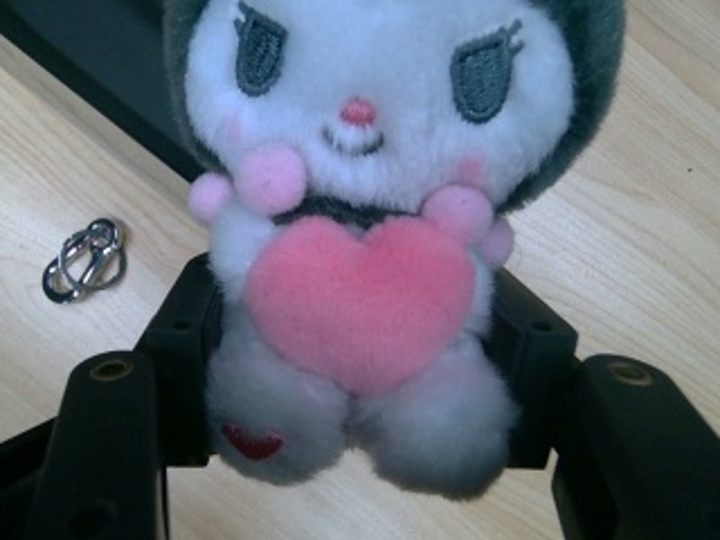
### How wide do my fingers need to spread to hold the silvery metal clasp? [cm] Just the number.
2.7

### Of the small pink heart at (241, 439) and the silvery metal clasp, which sits deeper in the scene?
silvery metal clasp

### how long is the silvery metal clasp
[cm] Just the number.
4.2

